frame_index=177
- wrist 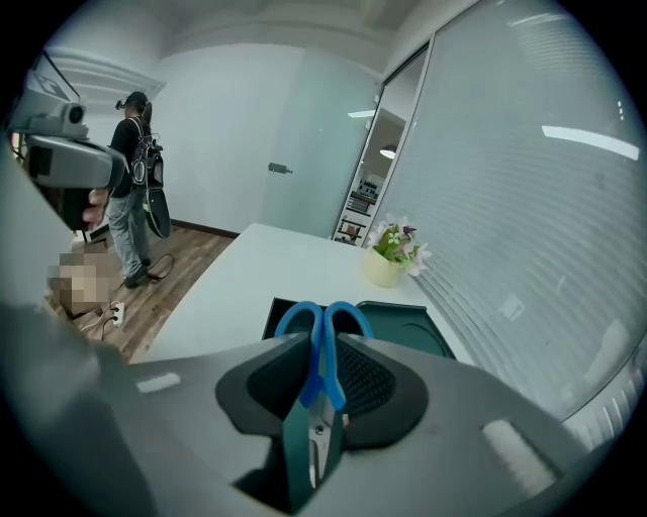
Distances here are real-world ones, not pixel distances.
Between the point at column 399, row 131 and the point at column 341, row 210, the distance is 4.7 ft.
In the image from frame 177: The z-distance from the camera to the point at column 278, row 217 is 5.8 ft.
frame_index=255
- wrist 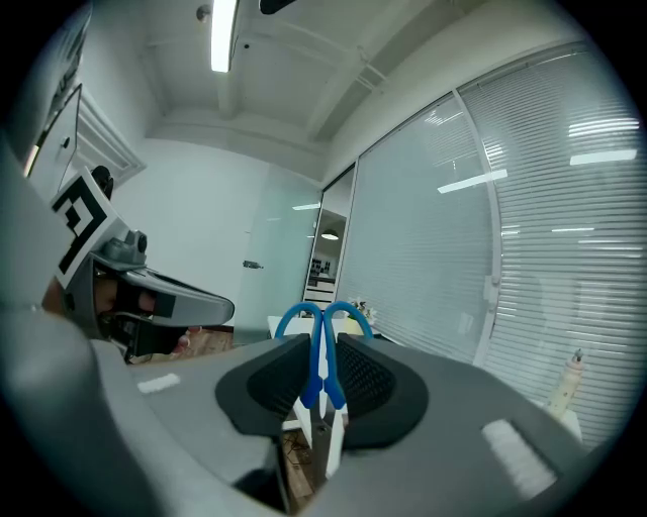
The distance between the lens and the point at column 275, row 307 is 6.8 ft.
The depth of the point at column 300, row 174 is 8.2 ft.
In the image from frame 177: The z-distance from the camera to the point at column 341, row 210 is 6.3 ft.
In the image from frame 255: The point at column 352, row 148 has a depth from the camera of 5.7 ft.
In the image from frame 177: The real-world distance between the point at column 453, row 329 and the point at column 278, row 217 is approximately 6.0 ft.
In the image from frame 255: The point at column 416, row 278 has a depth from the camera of 2.5 ft.
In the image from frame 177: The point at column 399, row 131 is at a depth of 5.4 ft.
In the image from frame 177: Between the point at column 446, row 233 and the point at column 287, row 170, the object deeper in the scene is the point at column 287, row 170.
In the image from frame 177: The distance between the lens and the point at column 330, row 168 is 5.2 ft.
